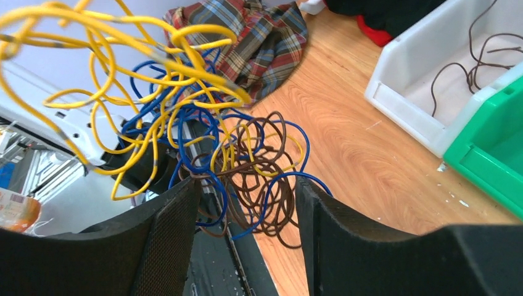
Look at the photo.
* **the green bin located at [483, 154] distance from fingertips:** 217 mm
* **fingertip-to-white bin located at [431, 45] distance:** 300 mm
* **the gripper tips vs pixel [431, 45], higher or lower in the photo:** lower
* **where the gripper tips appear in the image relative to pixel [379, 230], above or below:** above
